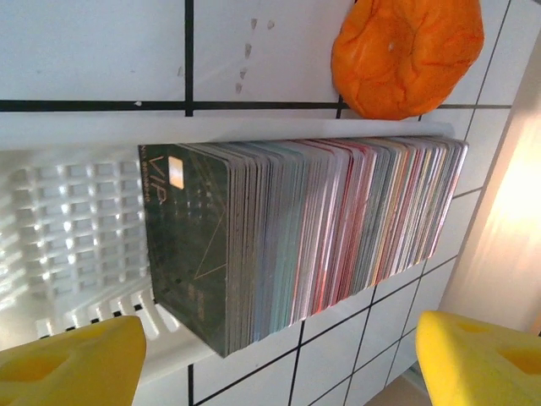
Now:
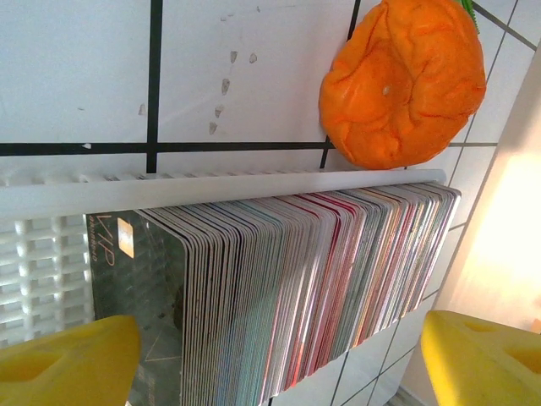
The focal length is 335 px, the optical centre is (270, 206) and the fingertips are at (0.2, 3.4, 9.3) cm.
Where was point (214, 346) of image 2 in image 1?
[251, 259]
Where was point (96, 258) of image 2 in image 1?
[149, 198]
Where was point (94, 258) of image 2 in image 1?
[147, 199]
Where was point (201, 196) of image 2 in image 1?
[235, 134]
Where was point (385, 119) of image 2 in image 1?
[390, 72]
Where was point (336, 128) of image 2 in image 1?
[348, 86]
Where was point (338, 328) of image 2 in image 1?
[357, 262]
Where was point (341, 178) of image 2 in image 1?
[354, 125]
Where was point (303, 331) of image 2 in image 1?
[326, 259]
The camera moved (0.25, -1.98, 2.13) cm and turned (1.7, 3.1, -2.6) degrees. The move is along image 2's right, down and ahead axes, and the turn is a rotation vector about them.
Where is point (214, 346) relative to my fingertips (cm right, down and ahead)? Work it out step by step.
Same point in image 1: (251, 259)
Lens distortion: small
Corrected for the turn = (251, 259) rotated by (-1.7, -3.1, 2.6) degrees = (230, 268)
Shift in y = 268 - 346 = -78 px
Pixels from centre = 268 - 206 = 62 px
Depth = (focal length * move down - pixels from centre * move ahead) / shift = (335 * (-1.98) - 62 * 2.13) / (-78) = (-663.3 - 132.06) / (-78) = -795.36 / (-78) = 10.2 cm
Right of the camera = (x - centre x) * depth / focal length = (214 - 270) * 10.2 / 335 = -1.7 cm
Down from the camera = (y - centre y) * depth / focal length = (346 - 206) * 10.2 / 335 = 4.3 cm
Offset = (right, down, depth) - fingertips = (-1.7, 4.3, 10.2) - (0.2, 3.4, 9.3) = (-1.9, 0.9, 0.9) cm
Between the fingers? maybe
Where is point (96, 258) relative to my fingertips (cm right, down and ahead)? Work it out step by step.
Same point in image 1: (149, 198)
Lens distortion: small
Corrected for the turn = (149, 198) rotated by (-1.7, -3.1, 2.6) degrees = (128, 202)
Shift in y = 202 - 258 = -56 px
Pixels from centre = 202 - 206 = -4 px
Depth = (focal length * move down - pixels from centre * move ahead) / shift = (335 * (-1.98) - (-4) * 2.13) / (-56) = (-663.3 - (-8.52)) / (-56) = -654.78 / (-56) = 11.7 cm
Right of the camera = (x - centre x) * depth / focal length = (96 - 270) * 11.7 / 335 = -6.1 cm
Down from the camera = (y - centre y) * depth / focal length = (258 - 206) * 11.7 / 335 = 1.8 cm
Offset = (right, down, depth) - fingertips = (-6.1, 1.8, 11.7) - (0.2, 3.4, 9.3) = (-6.3, -1.6, 2.4) cm
Between the fingers? no
